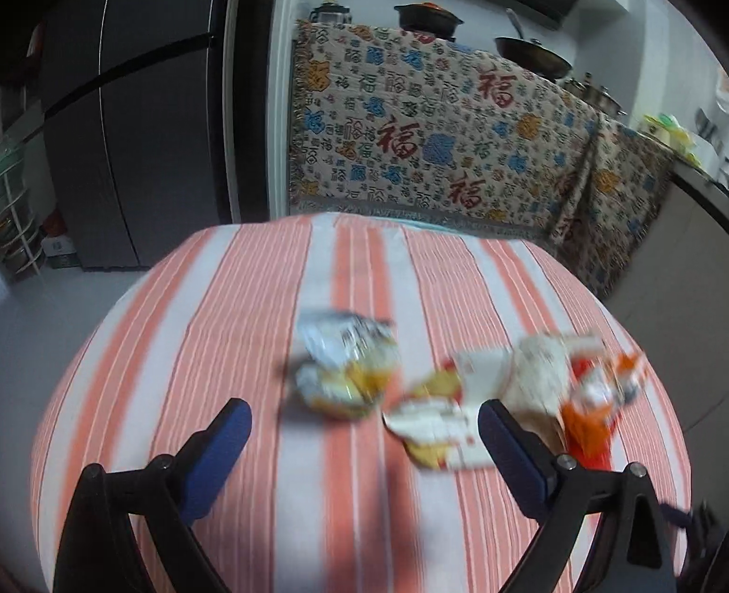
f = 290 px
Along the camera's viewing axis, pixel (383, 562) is 4.1 in out.
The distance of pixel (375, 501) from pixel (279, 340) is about 5.2 in.
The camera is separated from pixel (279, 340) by 8.2 in.
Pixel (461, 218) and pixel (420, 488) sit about 35.3 in from each other.
